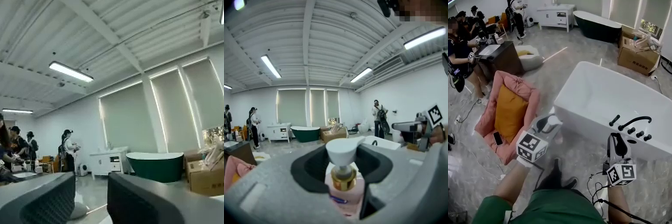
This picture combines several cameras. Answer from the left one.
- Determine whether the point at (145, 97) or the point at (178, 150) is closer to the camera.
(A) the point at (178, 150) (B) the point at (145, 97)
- A
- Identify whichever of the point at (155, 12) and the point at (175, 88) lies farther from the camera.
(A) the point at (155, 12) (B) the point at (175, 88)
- B
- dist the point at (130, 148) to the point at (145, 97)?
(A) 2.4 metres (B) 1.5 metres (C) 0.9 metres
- B
